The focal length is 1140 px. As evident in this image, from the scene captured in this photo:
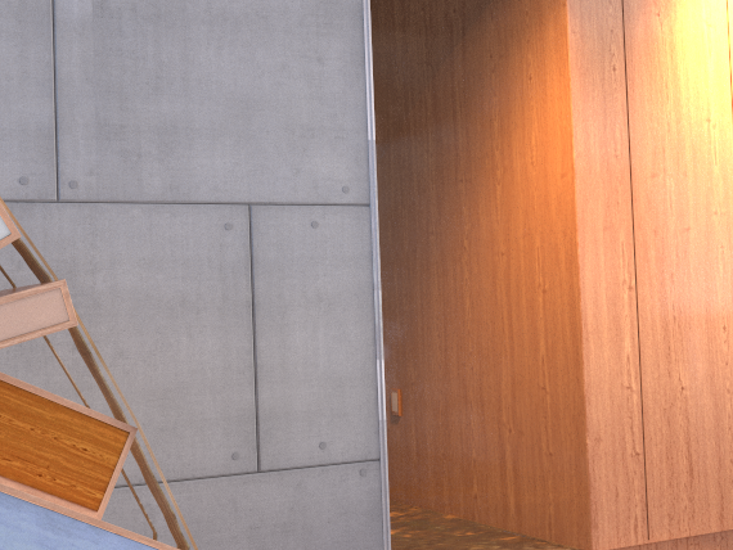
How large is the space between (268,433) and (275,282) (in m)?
0.40

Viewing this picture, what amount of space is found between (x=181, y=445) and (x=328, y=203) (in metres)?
0.75

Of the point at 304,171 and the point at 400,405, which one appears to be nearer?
the point at 304,171

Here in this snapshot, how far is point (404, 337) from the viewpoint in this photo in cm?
517

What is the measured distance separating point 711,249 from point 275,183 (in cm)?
211

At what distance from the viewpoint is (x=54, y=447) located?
2015 millimetres

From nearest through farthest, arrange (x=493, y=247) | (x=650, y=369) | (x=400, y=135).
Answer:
1. (x=650, y=369)
2. (x=493, y=247)
3. (x=400, y=135)

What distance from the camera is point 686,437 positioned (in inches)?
169

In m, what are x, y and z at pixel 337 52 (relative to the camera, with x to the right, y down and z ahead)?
(-0.08, -0.61, 3.11)

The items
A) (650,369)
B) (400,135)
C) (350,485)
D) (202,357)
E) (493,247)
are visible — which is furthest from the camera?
(400,135)

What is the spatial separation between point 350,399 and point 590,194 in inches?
59.0

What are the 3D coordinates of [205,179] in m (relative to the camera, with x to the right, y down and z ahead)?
(-0.41, -0.25, 2.90)

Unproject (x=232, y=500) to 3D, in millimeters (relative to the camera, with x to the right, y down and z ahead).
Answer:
(-343, 575, 2899)

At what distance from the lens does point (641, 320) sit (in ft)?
13.9

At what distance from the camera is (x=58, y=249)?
8.90 ft

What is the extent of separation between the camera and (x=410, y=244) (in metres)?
5.10

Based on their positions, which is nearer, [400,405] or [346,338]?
[346,338]

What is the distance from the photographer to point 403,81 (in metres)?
5.13

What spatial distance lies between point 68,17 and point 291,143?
656 mm

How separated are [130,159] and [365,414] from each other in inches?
36.6

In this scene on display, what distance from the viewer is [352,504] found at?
3066 mm

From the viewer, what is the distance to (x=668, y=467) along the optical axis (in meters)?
4.25

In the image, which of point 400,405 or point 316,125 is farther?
point 400,405
